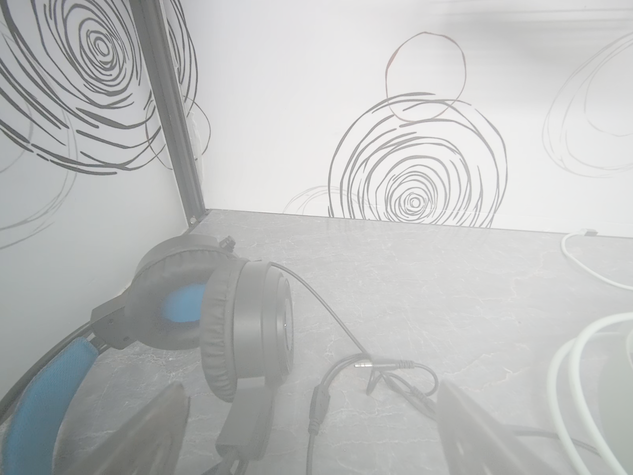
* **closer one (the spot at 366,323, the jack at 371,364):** the jack at 371,364
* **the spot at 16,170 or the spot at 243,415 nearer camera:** the spot at 243,415
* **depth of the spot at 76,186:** 31.6 centimetres
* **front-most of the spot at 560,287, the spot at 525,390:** the spot at 525,390
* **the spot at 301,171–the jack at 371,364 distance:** 35.9 centimetres
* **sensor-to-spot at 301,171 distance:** 51.0 centimetres
